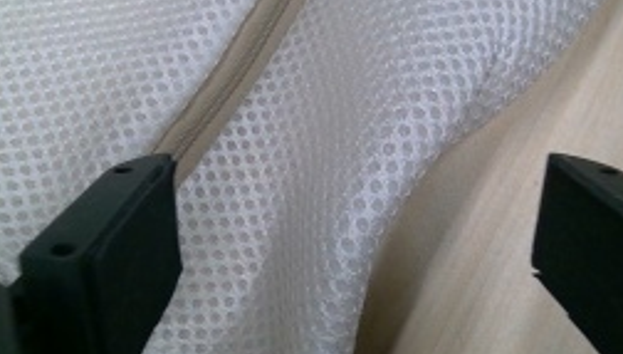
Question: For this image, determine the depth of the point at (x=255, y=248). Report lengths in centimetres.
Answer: 12.3 cm

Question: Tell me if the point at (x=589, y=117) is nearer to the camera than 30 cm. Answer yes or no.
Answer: Yes

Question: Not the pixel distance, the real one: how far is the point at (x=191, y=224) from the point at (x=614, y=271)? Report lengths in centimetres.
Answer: 8.8 cm

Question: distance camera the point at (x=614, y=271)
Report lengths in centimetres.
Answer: 8.0 cm

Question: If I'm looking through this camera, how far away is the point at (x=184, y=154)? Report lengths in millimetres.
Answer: 140 mm

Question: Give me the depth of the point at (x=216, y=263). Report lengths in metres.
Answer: 0.123 m

